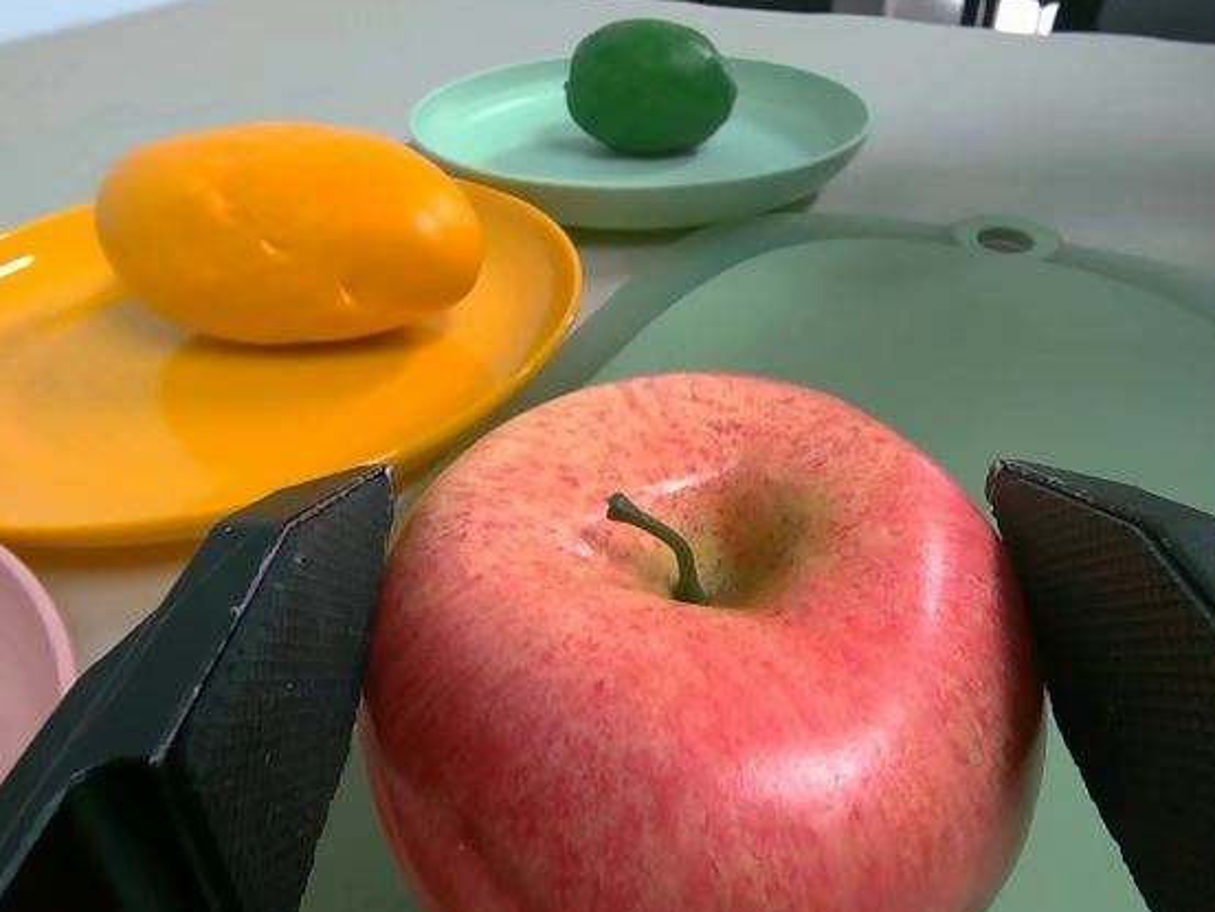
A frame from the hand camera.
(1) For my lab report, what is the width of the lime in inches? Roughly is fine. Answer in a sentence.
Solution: I'd estimate 3in.
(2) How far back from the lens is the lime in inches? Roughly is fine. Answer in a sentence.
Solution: I'd say 13in.
